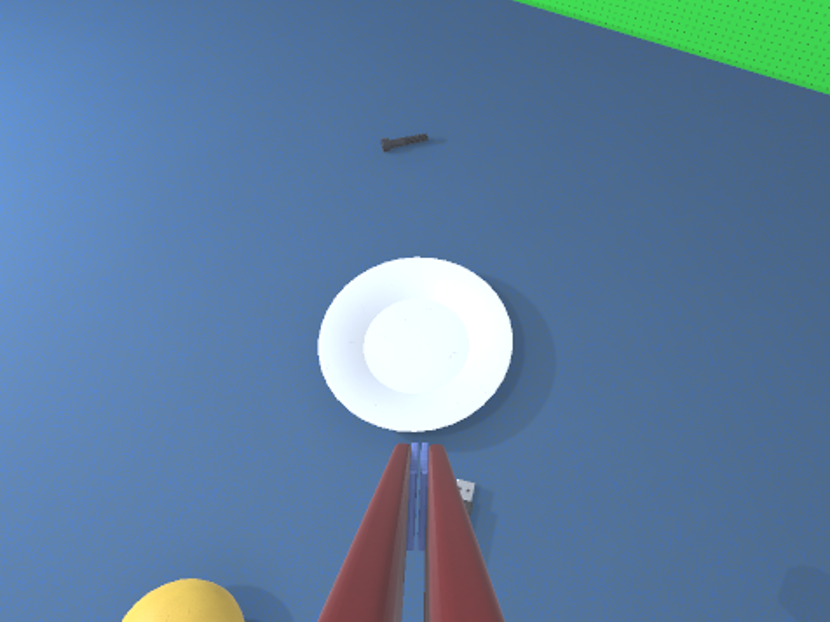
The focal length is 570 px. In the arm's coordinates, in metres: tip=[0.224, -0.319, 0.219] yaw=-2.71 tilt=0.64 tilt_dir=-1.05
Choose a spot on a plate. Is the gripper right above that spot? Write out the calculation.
Plate: at (415, 344)
Spot straight below the gripper: (440, 576)
Error right in the picture ≈ -0.022 m
Error up in the picture ≈ 0.155 m
Picture right, in the arm's axes = (cos(yaw), sin(yaw)) = (cos(-2.71), sin(-2.71)) = (-0.908, -0.418)
Picture up, in the arm's axes = (-sin(yaw), cos(yaw)) = (0.418, -0.908)
Move = error right × picture right + error up × picture up = -0.022 × (-0.908, -0.418) + 0.155 × (0.418, -0.908) = (0.085, -0.132) m
New position = tip + move = (0.224, -0.319) + (0.085, -0.132) = (0.309, -0.451) m
Distance to move = √(0.085² + (-0.132)²) = 0.157 m
Lined up (within 0.02 m)? 0.157 ≥ 0.02, so no
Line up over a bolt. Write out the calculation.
Bolt: at (401, 141)
Spot straight below the gripper: (440, 576)
Error right in the picture ≈ -0.045 m
Error up in the picture ≈ 0.362 m
Picture right, in the arm's axes = (cos(yaw), sin(yaw)) = (cos(-2.71), sin(-2.71)) = (-0.908, -0.418)
Picture up, in the arm's axes = (-sin(yaw), cos(yaw)) = (0.418, -0.908)
Move = error right × picture right + error up × picture up = -0.045 × (-0.908, -0.418) + 0.362 × (0.418, -0.908) = (0.192, -0.310) m
New position = tip + move = (0.224, -0.319) + (0.192, -0.310) = (0.416, -0.629) m
Distance to move = √(0.192² + (-0.310)²) = 0.365 m
Lined up already (within 0.02 m)? 0.365 ≥ 0.02, so no
